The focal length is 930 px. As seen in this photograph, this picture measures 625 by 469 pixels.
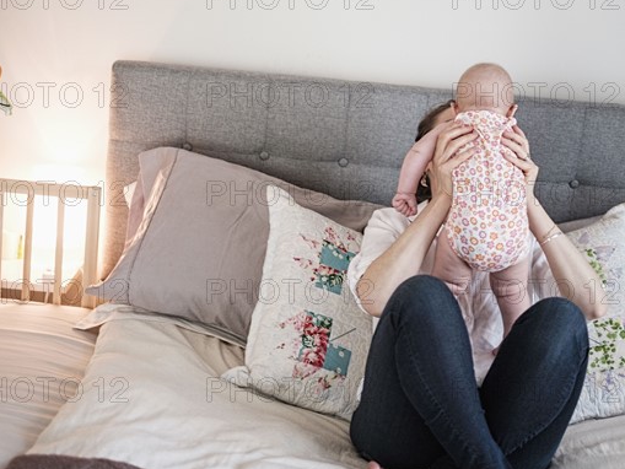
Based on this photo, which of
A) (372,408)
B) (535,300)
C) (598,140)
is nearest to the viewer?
(372,408)

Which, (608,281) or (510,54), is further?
(510,54)

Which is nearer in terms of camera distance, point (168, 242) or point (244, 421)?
point (244, 421)

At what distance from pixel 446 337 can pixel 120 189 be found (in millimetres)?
1251

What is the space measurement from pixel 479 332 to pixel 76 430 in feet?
2.80

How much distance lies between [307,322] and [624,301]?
0.75m

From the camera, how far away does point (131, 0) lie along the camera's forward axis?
2653 mm

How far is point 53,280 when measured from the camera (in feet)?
8.75

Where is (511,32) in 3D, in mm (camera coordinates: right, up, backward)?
(571, 580, -2670)

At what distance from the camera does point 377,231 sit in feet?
6.65

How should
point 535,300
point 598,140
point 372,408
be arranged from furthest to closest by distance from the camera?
point 598,140 → point 535,300 → point 372,408

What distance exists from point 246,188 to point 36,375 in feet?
2.31

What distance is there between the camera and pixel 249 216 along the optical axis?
7.76 ft

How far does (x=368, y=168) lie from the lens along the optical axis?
2578 millimetres

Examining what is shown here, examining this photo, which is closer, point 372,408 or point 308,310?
point 372,408

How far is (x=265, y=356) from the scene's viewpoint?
207 cm

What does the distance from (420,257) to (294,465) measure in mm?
487

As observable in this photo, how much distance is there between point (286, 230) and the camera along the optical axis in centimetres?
221

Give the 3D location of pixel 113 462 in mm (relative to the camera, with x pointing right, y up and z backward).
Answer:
(-346, -396, -1628)

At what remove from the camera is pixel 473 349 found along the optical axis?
199 cm

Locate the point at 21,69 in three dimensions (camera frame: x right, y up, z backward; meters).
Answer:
(-0.84, 0.48, -2.71)

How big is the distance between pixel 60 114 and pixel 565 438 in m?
1.68

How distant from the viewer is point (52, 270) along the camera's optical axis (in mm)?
2694
